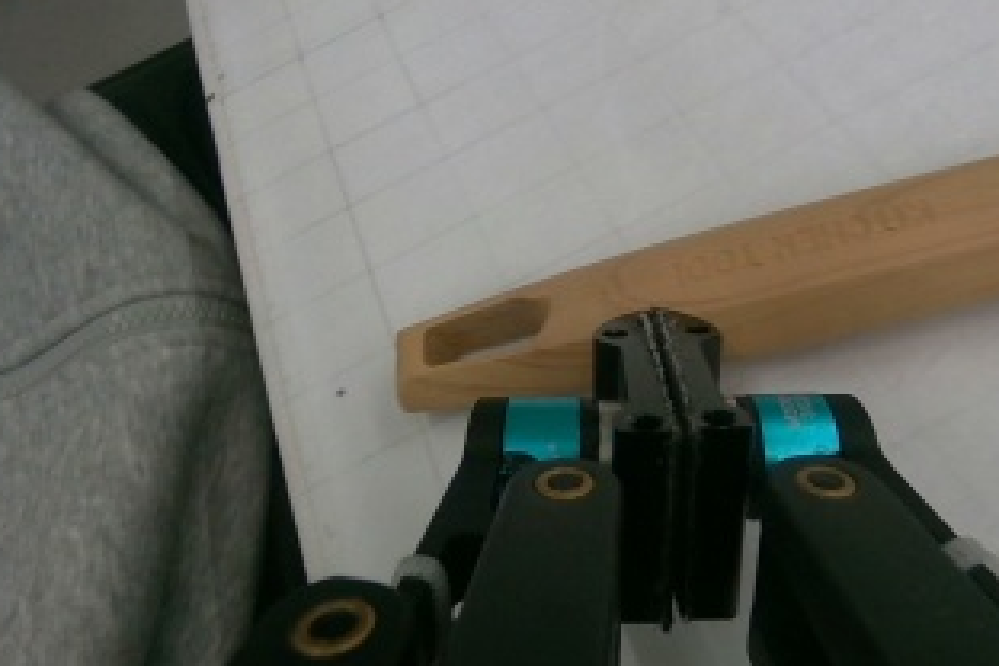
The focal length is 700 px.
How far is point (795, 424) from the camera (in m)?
0.076
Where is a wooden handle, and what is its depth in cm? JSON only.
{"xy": [987, 228], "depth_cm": 10.6}
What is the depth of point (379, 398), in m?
0.130
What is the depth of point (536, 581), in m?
0.055
